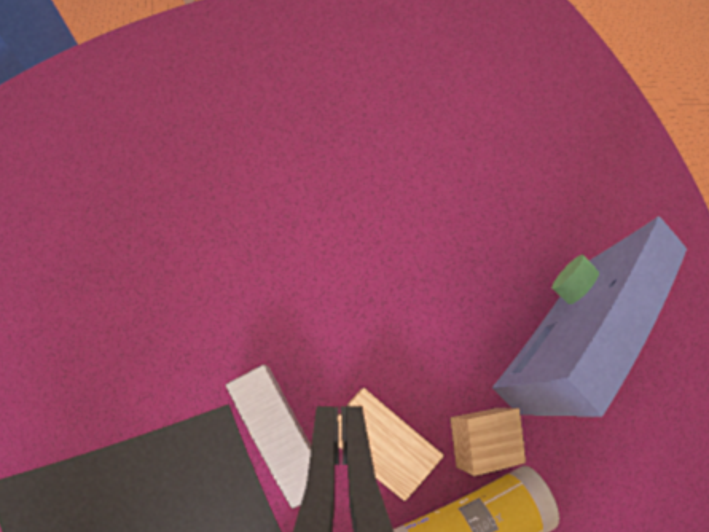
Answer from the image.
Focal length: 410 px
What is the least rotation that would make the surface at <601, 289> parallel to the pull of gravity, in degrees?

1

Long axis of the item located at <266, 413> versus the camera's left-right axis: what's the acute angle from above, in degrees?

61

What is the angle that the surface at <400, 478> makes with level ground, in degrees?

0

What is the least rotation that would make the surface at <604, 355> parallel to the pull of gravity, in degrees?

90

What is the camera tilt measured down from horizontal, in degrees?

71

